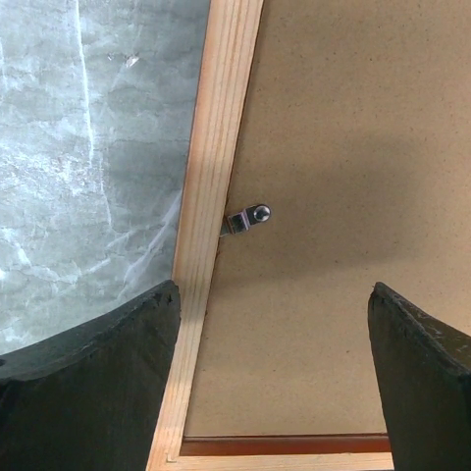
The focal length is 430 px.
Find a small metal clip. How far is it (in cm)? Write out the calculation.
Pixel: (255, 215)
Endpoints: (220, 229), (270, 209)
Apparent size = √((270 − 220)² + (229 − 209)²) = 54 px
True size ≈ 2.0 cm
Depth = focal length × true size / apparent size = 430 × 2.0 / 54 = 15.9 cm
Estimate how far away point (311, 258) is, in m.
0.174
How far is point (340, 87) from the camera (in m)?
0.148
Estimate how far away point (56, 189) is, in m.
0.147
